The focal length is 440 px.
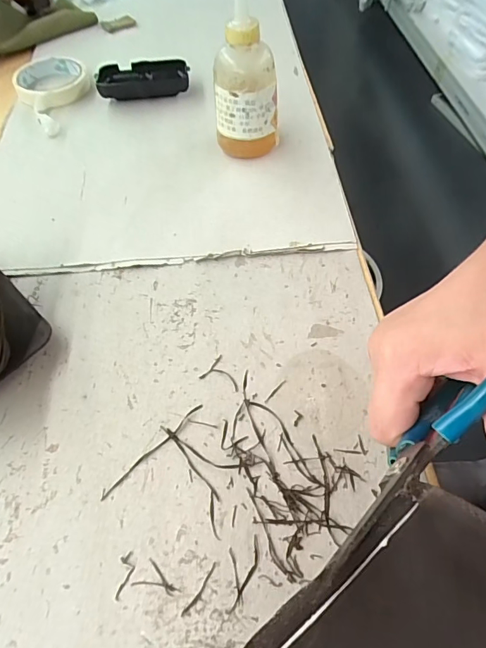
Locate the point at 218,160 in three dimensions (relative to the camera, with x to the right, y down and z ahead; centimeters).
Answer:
(-2.6, -17.3, 46.0)

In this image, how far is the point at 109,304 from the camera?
36.6cm

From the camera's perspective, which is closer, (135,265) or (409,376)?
(409,376)

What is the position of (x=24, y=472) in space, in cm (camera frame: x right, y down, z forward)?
(-14.4, 9.8, 28.7)

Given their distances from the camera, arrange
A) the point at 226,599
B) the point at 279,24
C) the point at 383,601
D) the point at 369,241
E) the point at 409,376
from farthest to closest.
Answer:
the point at 369,241 > the point at 279,24 > the point at 226,599 > the point at 409,376 > the point at 383,601

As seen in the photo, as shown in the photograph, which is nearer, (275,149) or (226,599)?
(226,599)

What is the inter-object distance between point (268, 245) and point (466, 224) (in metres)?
1.65

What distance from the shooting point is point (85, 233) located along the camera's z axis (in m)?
0.41

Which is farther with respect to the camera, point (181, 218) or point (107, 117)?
point (107, 117)

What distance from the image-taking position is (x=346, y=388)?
0.31m

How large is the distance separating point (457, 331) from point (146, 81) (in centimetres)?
50.5

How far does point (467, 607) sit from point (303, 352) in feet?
0.65

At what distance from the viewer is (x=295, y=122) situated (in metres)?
0.51

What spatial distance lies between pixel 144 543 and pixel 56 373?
14.2 cm

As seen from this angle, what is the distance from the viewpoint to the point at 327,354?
329 millimetres

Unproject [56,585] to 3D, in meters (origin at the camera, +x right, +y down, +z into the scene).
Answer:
(-0.107, 0.151, 0.251)

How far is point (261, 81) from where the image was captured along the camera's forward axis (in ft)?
1.34

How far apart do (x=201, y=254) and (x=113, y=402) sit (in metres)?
0.15

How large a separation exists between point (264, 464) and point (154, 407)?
88mm

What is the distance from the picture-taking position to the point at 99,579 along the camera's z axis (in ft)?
0.82

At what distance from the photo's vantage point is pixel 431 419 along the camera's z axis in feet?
0.74

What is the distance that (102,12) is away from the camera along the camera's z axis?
0.66m

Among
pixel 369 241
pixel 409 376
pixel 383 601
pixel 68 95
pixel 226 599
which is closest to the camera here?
pixel 383 601
